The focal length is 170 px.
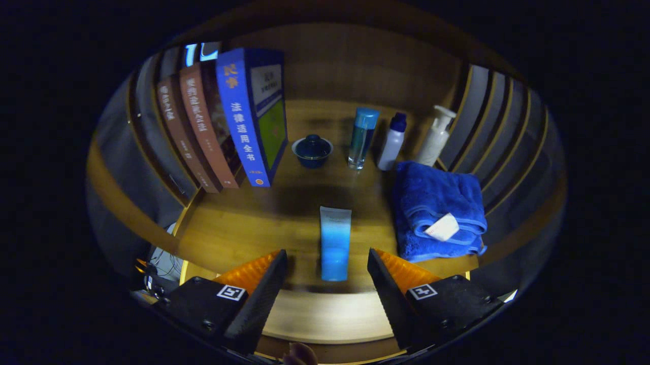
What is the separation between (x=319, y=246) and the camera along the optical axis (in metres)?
0.214

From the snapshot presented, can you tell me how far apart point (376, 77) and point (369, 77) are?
0.012 metres

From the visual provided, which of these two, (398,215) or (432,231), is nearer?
(432,231)

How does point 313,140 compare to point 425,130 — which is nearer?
point 313,140

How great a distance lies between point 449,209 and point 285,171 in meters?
0.291

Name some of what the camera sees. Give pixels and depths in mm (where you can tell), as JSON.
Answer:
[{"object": "clear blue-capped bottle", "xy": [362, 137]}, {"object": "white pump bottle", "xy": [435, 136], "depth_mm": 252}, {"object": "blue tube", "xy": [335, 243], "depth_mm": 196}, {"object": "wooden countertop", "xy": [238, 228], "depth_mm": 220}, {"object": "folded blue towel", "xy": [436, 208], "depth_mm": 181}, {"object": "dark lidded bowl", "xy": [312, 150], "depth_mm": 283}]

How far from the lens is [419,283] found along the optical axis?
0.248 ft

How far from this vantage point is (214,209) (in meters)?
0.237

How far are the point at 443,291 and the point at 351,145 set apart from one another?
0.290 metres

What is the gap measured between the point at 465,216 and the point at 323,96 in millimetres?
341

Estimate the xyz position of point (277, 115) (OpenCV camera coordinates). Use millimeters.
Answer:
(-94, -152, 260)

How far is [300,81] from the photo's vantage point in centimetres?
25.0

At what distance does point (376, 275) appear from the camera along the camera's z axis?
4.40 inches

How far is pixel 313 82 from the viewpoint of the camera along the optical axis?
0.827 ft

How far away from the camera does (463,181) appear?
0.224 m

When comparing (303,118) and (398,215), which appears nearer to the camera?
(398,215)

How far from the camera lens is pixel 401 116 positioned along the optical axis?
24.5 centimetres

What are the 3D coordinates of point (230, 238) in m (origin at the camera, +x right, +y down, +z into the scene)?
(-0.147, 0.084, 0.206)
